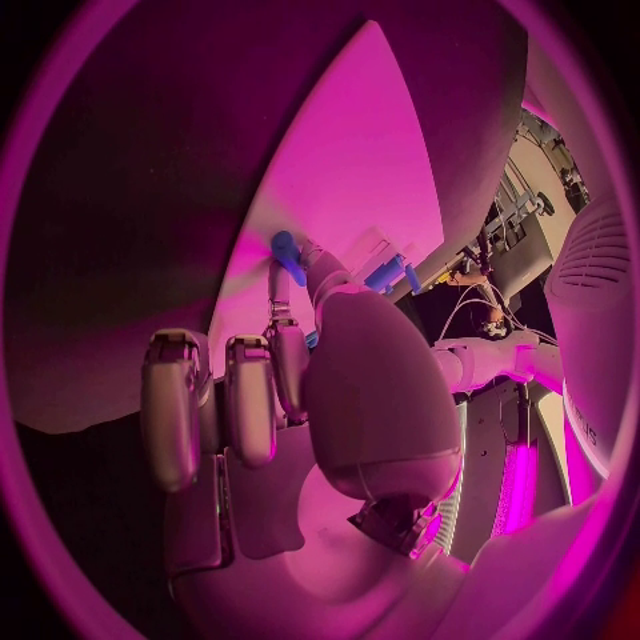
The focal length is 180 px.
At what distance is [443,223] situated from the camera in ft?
0.75

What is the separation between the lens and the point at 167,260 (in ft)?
0.25

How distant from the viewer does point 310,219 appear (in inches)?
4.19

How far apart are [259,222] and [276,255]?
0.073 ft

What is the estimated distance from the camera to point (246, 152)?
2.34 inches

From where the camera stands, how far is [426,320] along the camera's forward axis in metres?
2.38

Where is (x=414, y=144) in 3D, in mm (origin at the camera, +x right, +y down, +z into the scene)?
(63, -90, 84)

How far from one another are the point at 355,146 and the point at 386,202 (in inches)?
2.48

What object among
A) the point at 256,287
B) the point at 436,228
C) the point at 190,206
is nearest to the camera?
the point at 190,206

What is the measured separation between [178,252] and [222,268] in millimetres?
32

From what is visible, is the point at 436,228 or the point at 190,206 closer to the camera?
the point at 190,206

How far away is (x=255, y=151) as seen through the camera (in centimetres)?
6.1

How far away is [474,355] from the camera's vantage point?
32.8 centimetres

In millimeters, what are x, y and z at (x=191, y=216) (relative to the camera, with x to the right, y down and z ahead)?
(-60, -40, 68)

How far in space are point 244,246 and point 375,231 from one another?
11.2 centimetres

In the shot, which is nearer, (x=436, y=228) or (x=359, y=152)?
(x=359, y=152)

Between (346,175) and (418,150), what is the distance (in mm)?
58

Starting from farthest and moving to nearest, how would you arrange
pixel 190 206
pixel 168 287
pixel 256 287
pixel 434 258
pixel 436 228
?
pixel 434 258, pixel 436 228, pixel 256 287, pixel 168 287, pixel 190 206

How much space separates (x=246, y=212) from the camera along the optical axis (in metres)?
0.09

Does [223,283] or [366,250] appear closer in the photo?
[223,283]

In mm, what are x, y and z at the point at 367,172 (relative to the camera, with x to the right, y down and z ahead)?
(32, -72, 92)

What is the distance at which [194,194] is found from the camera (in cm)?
6.1
